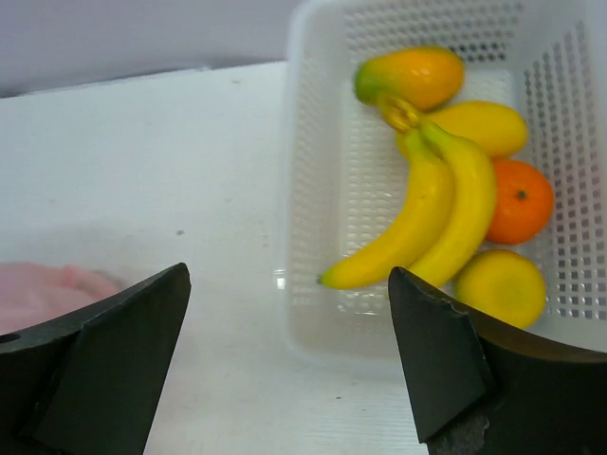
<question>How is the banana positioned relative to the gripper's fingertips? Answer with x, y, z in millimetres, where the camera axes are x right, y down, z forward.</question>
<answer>106, -28, 150</answer>
